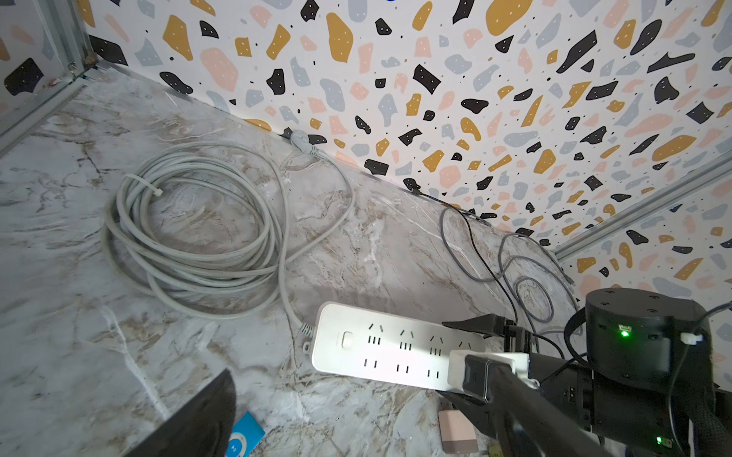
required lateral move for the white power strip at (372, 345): right
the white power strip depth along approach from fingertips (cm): 14.1
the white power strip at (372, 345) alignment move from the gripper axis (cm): 1.2 to the right, 14.0 down
